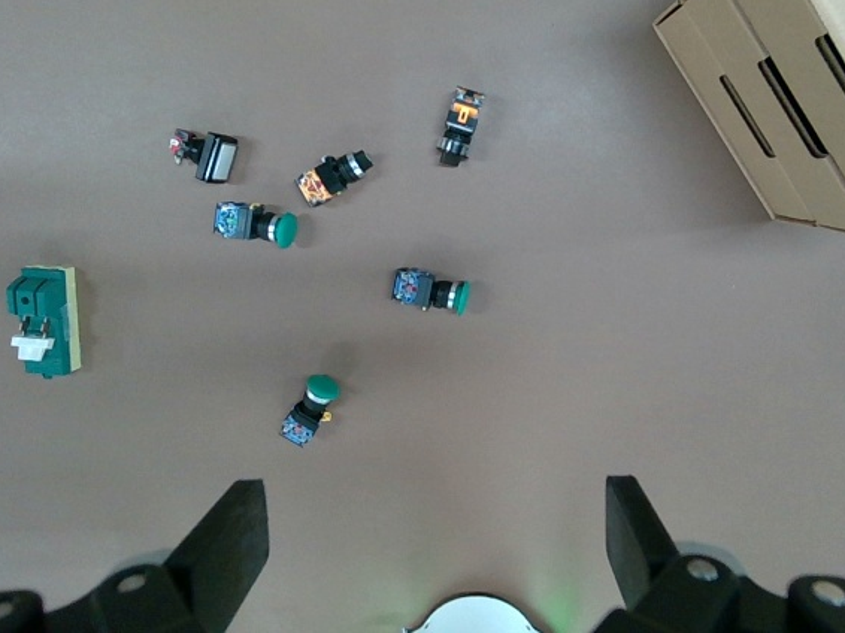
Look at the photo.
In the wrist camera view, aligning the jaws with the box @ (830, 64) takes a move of 23.9 centimetres right and 17.0 centimetres up.
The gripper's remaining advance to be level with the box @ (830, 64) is 22.0 centimetres.
